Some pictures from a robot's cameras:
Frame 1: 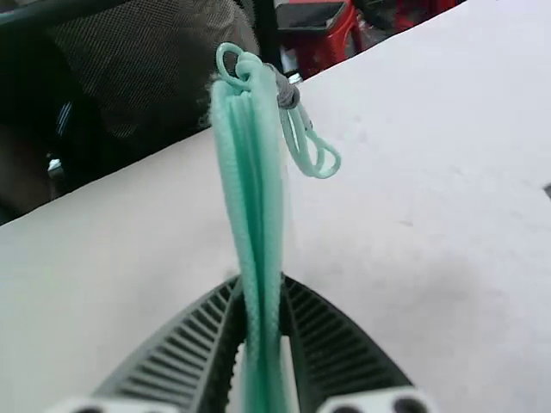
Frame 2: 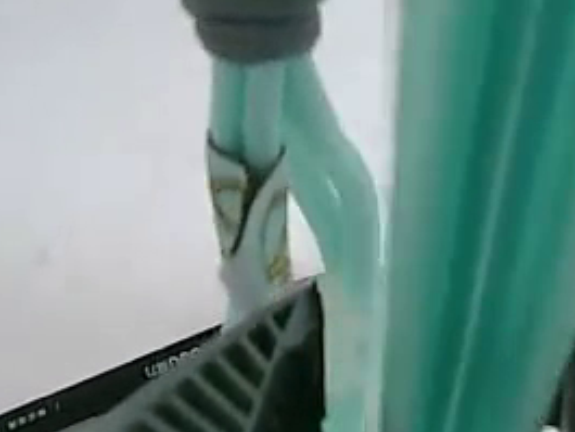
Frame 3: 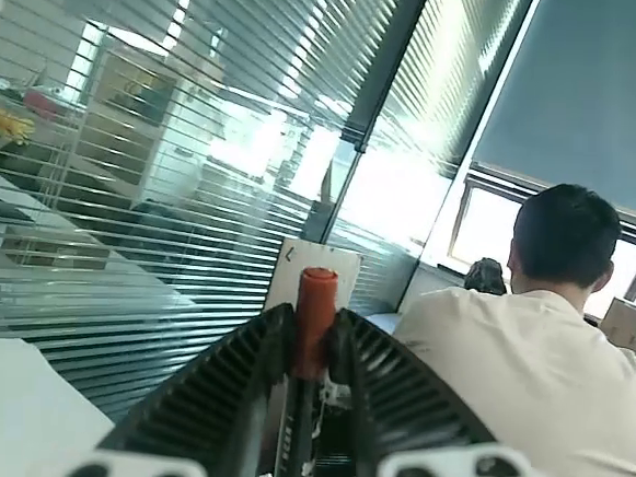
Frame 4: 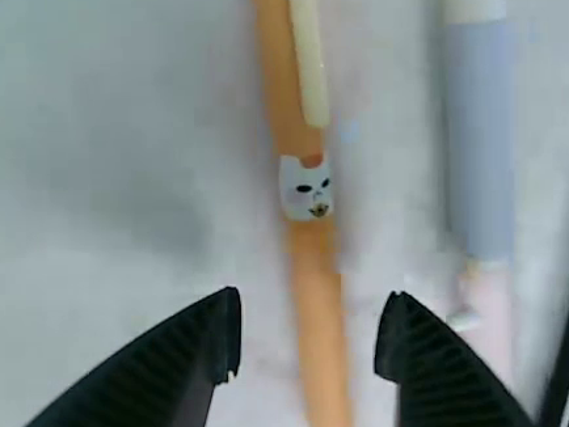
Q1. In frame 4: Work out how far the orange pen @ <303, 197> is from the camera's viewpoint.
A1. Roughly 12.9 cm from the viewpoint.

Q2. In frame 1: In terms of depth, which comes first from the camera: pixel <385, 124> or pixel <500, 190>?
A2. That would be pixel <500, 190>.

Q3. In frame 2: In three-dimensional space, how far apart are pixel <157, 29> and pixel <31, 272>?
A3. 13.2 cm

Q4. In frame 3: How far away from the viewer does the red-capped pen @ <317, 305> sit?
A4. Roughly 12.6 cm from the viewpoint.

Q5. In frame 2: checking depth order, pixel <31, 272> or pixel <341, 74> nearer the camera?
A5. Pretty sure it's pixel <31, 272>.

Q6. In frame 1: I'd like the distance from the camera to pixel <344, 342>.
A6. About 9.9 cm.

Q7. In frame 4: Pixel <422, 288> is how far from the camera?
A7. Around 14.5 cm.

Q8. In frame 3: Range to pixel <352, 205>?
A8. Roughly 138.5 cm.

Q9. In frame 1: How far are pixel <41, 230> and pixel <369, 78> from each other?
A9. The distance is about 46.6 cm.

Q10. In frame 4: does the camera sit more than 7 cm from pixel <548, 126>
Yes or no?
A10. yes

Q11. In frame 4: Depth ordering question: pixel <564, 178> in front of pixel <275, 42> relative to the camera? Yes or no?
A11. no

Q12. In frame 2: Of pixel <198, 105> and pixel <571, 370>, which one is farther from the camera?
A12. Pixel <198, 105>, I'd say.

